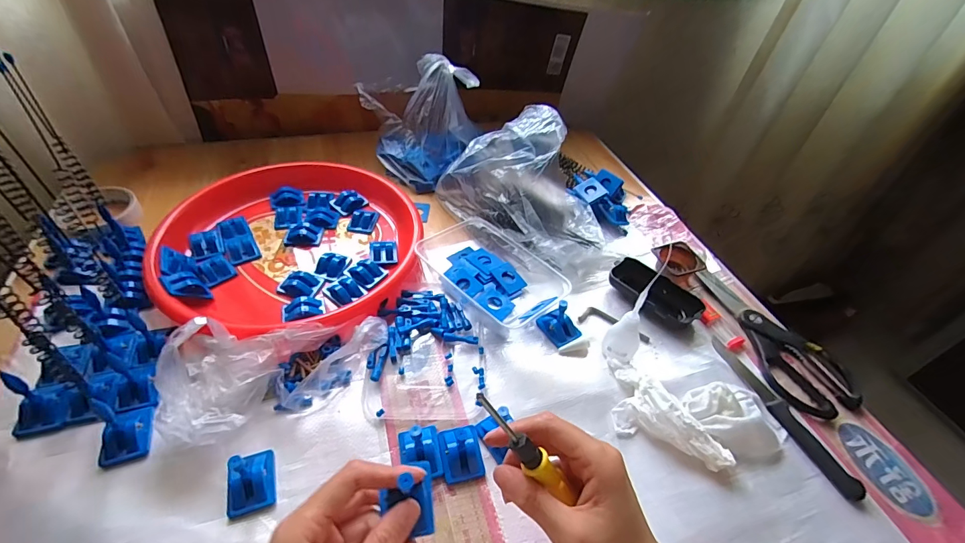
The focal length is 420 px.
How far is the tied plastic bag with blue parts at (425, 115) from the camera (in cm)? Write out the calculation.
Opposite edges: (424, 54), (424, 193)
True span ≈ 20.7 cm
Span in pixels = 193 - 54 = 139 px
Depth = focal length * true span / span in pixels = 420 * 20.7 / 139 = 62.5 cm
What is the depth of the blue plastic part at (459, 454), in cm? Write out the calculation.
Opposite edges: (455, 428), (466, 481)
True span ≈ 4.7 cm
Span in pixels = sqrt((466 - 455)^2 + (481 - 428)^2) = 54 px
Depth = focal length * true span / span in pixels = 420 * 4.7 / 54 = 36.6 cm
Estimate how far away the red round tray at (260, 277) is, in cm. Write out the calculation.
Opposite edges: (144, 253), (423, 237)
True span ≈ 33.9 cm
Span in pixels = sqrt((423 - 144)^2 + (253 - 237)^2) = 279 px
Depth = focal length * true span / span in pixels = 420 * 33.9 / 279 = 51.0 cm
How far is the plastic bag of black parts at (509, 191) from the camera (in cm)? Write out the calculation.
Opposite edges: (485, 134), (578, 277)
True span ≈ 22.8 cm
Span in pixels = sqrt((578 - 485)^2 + (277 - 134)^2) = 171 px
Depth = focal length * true span / span in pixels = 420 * 22.8 / 171 = 56.0 cm
